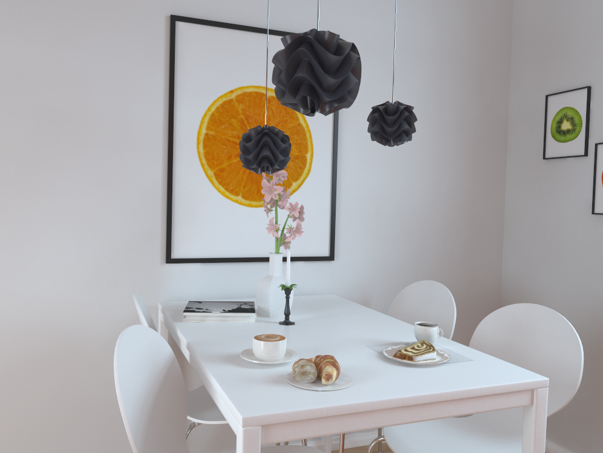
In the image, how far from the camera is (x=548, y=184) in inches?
107

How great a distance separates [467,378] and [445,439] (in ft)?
1.63

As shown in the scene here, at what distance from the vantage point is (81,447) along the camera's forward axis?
7.25 ft

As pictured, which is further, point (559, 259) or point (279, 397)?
point (559, 259)

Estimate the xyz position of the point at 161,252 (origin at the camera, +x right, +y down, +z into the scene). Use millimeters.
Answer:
(-601, 110, 2291)

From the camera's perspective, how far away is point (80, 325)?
2.18 metres

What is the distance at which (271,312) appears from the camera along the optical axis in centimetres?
203

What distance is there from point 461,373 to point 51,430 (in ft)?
5.47

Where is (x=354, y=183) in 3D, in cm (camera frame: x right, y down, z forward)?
(26, -21, 263)

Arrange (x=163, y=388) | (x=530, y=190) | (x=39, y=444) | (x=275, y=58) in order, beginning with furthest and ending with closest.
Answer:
1. (x=530, y=190)
2. (x=39, y=444)
3. (x=275, y=58)
4. (x=163, y=388)

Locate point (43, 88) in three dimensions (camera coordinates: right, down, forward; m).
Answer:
(-1.01, -0.54, 2.08)

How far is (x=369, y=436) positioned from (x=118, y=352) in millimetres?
1800

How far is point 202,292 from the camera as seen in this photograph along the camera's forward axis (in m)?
2.37

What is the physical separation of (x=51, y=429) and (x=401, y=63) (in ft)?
7.55

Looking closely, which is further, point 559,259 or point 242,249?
point 559,259

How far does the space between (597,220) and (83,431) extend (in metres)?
2.43

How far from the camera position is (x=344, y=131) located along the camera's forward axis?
8.51 feet

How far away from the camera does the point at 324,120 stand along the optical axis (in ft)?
8.33

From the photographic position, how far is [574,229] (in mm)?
2584

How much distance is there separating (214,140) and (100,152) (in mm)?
477

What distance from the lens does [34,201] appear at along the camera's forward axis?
2090 millimetres

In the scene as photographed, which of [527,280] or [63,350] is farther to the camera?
[527,280]

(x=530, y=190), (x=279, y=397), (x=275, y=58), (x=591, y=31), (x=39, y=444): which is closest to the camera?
(x=279, y=397)
